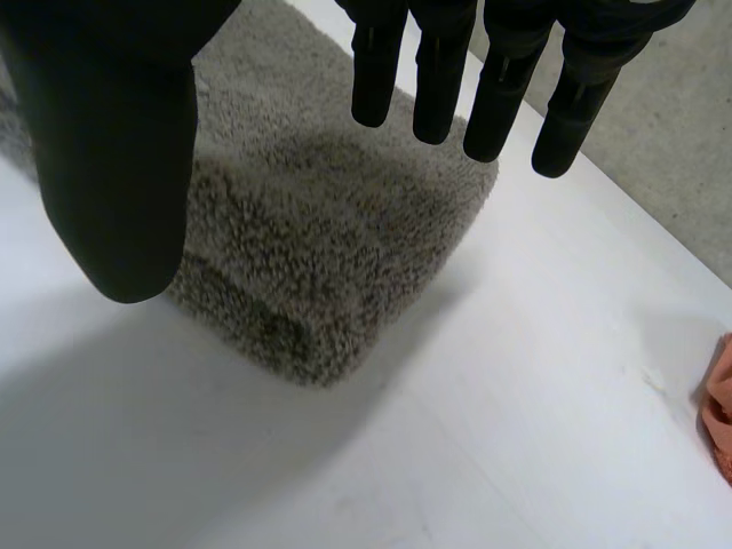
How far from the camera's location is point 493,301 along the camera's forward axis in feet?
0.758

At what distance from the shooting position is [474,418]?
0.563ft

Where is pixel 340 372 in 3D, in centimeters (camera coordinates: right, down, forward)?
(-0.7, 3.4, 15.1)

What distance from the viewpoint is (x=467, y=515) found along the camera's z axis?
0.467 ft

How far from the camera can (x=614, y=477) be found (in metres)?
0.192

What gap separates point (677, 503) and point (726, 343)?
216 mm

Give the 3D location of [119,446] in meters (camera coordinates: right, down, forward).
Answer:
(-0.057, 0.041, 0.105)

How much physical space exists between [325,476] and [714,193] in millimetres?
606

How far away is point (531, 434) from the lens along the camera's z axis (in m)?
0.182

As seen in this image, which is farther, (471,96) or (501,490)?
(471,96)

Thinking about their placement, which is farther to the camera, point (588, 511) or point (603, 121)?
point (603, 121)

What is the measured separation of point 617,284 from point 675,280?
0.146m

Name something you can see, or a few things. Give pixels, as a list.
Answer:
- towel [333,253]

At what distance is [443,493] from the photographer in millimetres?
143

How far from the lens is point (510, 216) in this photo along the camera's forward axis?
31.2cm

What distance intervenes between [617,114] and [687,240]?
181 millimetres

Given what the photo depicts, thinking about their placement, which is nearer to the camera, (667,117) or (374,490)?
(374,490)

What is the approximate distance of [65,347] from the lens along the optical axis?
113mm
